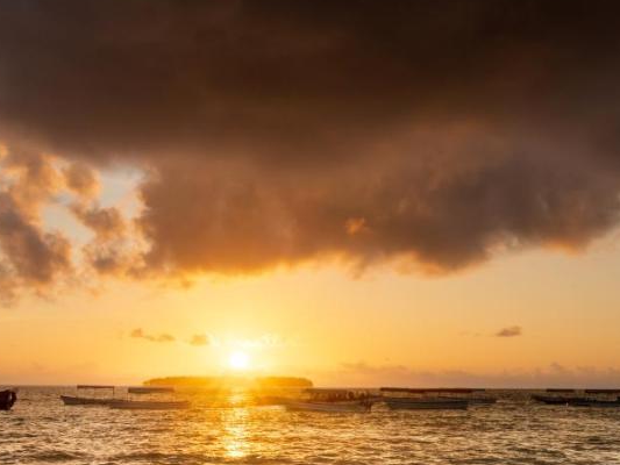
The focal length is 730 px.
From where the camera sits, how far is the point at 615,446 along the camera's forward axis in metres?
51.9

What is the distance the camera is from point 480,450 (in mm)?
47729

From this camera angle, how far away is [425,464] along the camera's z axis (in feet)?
126

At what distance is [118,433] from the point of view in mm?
65166

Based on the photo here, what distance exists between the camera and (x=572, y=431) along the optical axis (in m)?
69.3

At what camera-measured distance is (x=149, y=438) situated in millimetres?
59263

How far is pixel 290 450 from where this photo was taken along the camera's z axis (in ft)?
160

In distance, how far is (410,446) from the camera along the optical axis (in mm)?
50638
